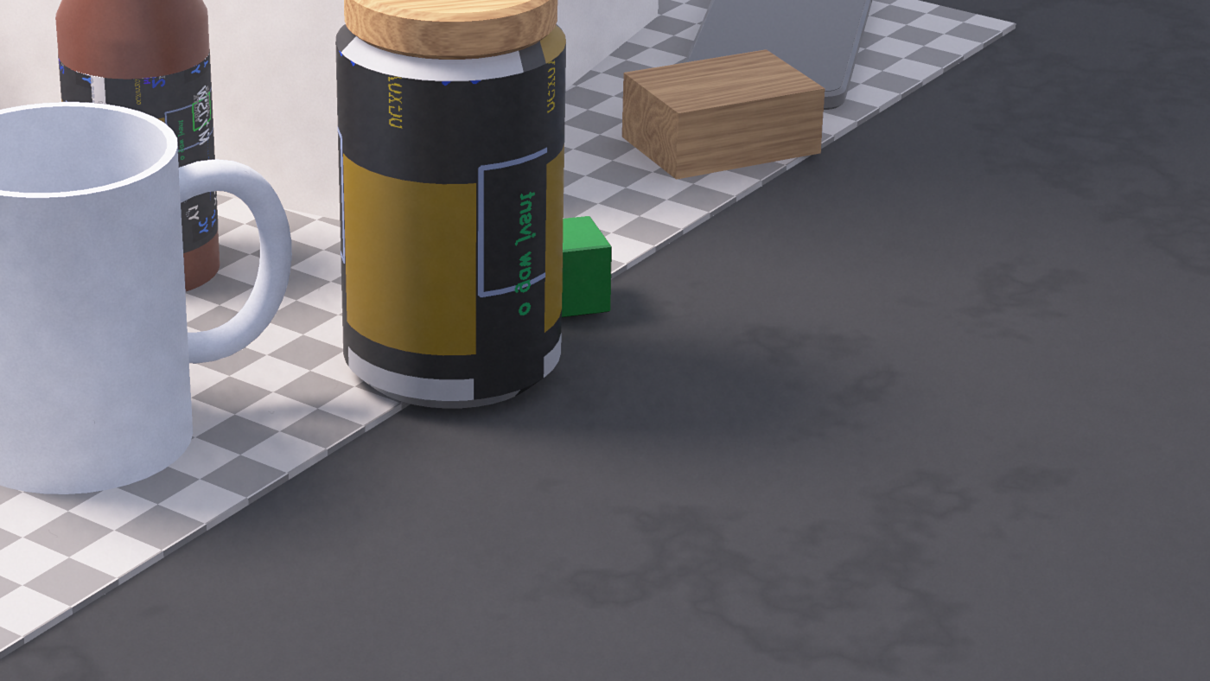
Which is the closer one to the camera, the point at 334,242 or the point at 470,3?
the point at 470,3

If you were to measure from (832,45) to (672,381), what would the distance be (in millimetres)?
302

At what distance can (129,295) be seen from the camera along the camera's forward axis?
791 mm

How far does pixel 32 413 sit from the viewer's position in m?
0.80

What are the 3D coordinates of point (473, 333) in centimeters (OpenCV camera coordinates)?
(-4.2, -0.2, 84.8)

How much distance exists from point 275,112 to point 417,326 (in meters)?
0.17

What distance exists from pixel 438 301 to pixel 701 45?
0.34 meters

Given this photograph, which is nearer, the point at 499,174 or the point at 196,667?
the point at 196,667

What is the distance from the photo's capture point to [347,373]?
0.89 m

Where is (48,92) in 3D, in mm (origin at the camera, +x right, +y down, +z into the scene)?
(-214, -96, 1025)

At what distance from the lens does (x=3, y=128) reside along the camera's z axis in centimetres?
82.4

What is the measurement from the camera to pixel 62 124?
83.1 centimetres

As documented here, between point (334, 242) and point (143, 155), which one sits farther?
point (334, 242)

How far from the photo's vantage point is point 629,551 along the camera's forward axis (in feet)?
2.60

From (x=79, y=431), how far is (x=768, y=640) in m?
0.22

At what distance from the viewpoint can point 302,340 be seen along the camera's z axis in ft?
2.97

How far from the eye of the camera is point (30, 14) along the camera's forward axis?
39.89 inches
